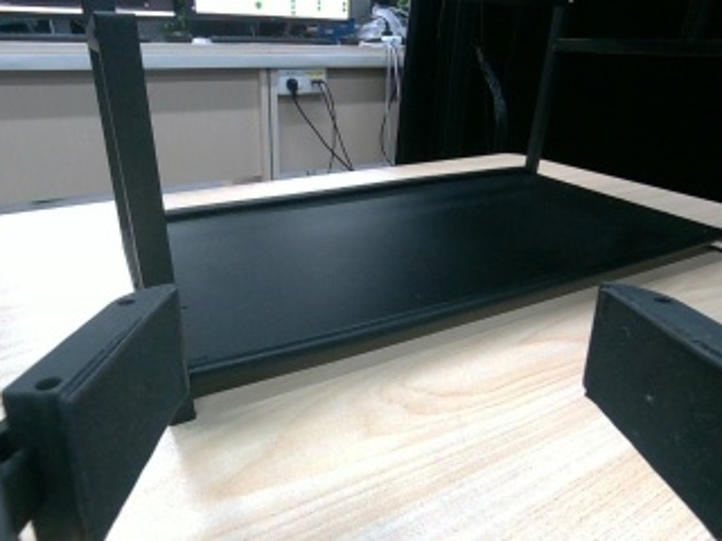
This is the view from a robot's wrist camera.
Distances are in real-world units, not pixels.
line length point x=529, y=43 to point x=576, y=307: 1186mm
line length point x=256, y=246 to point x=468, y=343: 137mm
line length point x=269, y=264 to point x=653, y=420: 218mm
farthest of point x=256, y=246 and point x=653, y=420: point x=256, y=246
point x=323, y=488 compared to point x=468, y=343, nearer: point x=323, y=488
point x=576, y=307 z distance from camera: 267mm
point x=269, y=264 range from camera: 273mm
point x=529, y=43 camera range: 1247mm
